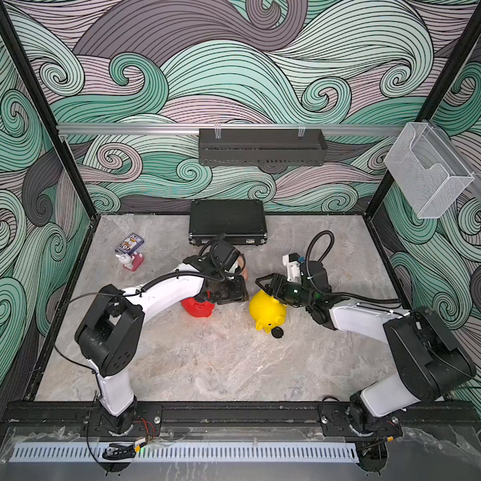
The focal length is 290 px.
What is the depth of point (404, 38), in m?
0.784
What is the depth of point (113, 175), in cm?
115.3
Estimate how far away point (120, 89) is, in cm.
88.9
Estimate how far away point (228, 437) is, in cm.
72.9
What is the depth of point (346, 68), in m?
0.849
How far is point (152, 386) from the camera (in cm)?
81.1
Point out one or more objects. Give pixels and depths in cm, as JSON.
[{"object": "clear plastic holder", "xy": [425, 170], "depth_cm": 81.3}, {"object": "white pink bunny toy", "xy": [131, 262], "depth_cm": 102.8}, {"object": "black case", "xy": [243, 221], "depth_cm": 114.9}, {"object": "white cable duct", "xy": [83, 452], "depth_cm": 70.9}, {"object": "card box", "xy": [129, 244], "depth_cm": 110.8}]
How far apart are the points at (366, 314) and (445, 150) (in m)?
0.588
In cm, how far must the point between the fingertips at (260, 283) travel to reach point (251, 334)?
15.9
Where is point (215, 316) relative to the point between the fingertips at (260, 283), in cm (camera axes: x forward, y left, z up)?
3.1, 13.9, -11.4
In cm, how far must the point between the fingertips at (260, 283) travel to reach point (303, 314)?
18.4
